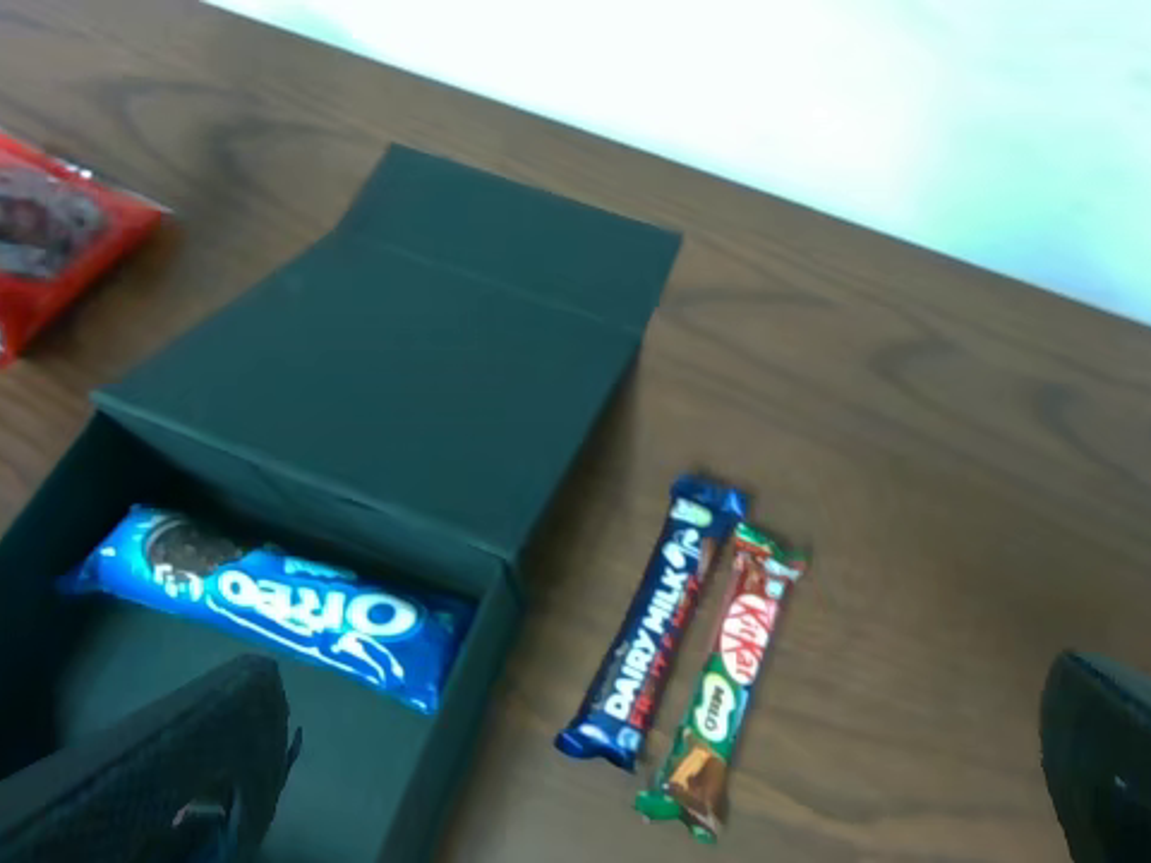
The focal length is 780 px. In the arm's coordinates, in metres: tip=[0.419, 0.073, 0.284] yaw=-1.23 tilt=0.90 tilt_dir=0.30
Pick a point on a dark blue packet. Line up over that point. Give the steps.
Dark blue packet: pixel (603, 734)
Going straight down, the gripper lands at: (619, 791)
Error right in the image ≈ -0.008 m
Error up in the image ≈ 0.023 m
Image right, in the arm's axes = (cos(yaw), sin(yaw)) = (cos(-1.23), sin(-1.23)) = (0.334, -0.942)
Image up, in the arm's axes = (-sin(yaw), cos(yaw)) = (0.942, 0.334)
Move = error right × image right + error up × image up = -0.008 × (0.334, -0.942) + 0.023 × (0.942, 0.334) = (0.019, 0.015) m
Goal = tip + move = (0.419, 0.073) + (0.019, 0.015) = (0.438, 0.088) m
Distance to move = √(0.019² + 0.015²) = 0.024 m
Lined up before the move (within 0.02 m)? 0.024 ≥ 0.02, so no
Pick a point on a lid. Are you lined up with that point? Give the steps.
Lid: pixel (401, 375)
Going straight down, the gripper lands at: (619, 791)
Error right in the image ≈ -0.113 m
Error up in the image ≈ 0.183 m
Image right, in the arm's axes = (cos(yaw), sin(yaw)) = (cos(-1.23), sin(-1.23)) = (0.334, -0.942)
Image up, in the arm's axes = (-sin(yaw), cos(yaw)) = (0.942, 0.334)
Move = error right × image right + error up × image up = -0.113 × (0.334, -0.942) + 0.183 × (0.942, 0.334) = (0.135, 0.168) m
Goal = tip + move = (0.419, 0.073) + (0.135, 0.168) = (0.554, 0.241) m
Distance to move = √(0.135² + 0.168²) = 0.216 m
Lined up (within 0.02 m)? 0.216 ≥ 0.02, so no
